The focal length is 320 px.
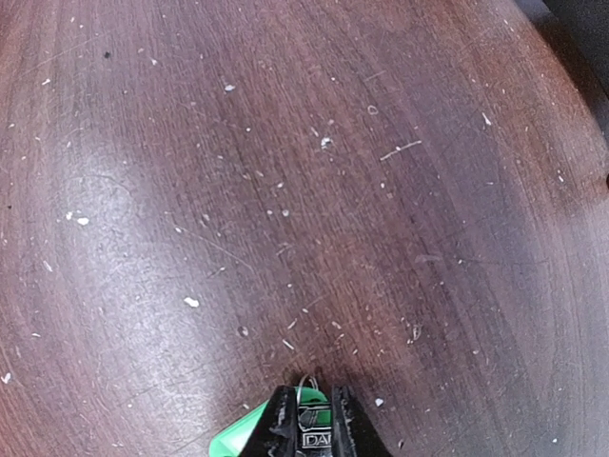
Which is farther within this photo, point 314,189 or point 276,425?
point 314,189

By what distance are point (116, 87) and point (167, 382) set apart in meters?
0.111

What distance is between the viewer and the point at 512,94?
0.386ft

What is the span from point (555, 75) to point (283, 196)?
155mm

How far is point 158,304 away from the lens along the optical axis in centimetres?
9.7

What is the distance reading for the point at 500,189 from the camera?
11.2 cm

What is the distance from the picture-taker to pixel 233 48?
4.25 inches

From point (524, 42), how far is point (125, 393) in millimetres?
237

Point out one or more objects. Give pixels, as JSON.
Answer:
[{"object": "green-tagged silver key", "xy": [310, 426]}]

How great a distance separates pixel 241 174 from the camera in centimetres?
10.4

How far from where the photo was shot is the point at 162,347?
3.75 inches

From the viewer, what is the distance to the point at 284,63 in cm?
10.9

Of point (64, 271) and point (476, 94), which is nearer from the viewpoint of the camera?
point (64, 271)

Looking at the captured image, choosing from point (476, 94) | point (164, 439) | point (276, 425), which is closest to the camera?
point (276, 425)

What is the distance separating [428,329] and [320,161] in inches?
2.72

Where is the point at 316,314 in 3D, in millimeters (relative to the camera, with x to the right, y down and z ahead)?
(3, 29, 101)

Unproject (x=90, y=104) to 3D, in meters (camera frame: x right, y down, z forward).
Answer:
(-0.085, -0.048, 0.101)

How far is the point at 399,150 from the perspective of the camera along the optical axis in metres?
0.109
